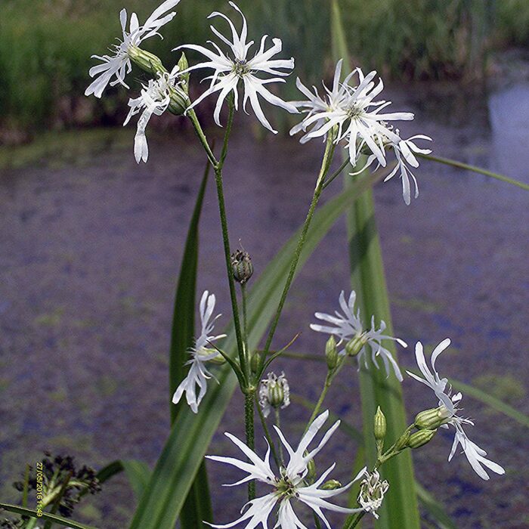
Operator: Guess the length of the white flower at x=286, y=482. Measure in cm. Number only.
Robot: 3.5
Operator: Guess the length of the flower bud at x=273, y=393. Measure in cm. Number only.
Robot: 1.3
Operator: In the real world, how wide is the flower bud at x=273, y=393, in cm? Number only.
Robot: 0.9
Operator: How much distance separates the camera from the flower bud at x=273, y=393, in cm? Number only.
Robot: 34.1
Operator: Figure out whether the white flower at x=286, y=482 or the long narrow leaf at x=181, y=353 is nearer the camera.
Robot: white flower
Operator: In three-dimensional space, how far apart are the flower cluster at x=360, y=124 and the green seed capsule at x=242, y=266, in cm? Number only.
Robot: 4.8
